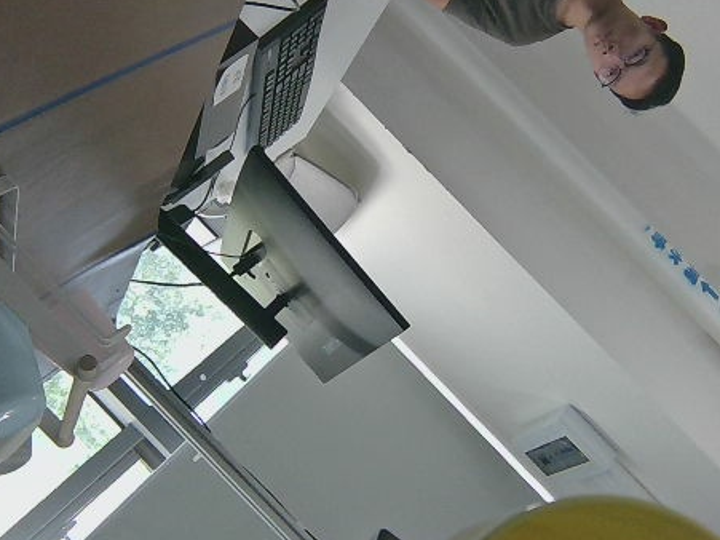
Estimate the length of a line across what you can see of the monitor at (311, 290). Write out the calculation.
Real size ~ 31.0 cm
Opposite edges: (234, 197), (366, 355)
Size in the image = sqrt((366 - 234)**2 + (355 - 197)**2) = 206 px
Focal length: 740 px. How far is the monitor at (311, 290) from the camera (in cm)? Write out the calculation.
Distance from the camera = focal length * real size / size in the image = 740 * 31.0 / 206 = 111.4 cm
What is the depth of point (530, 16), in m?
1.85
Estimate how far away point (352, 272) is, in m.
0.97
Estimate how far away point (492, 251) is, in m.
2.38
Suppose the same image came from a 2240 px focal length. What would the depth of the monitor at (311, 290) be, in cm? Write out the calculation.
Distance from the camera = focal length * real size / size in the image = 2240 * 31.0 / 206 = 337.1 cm
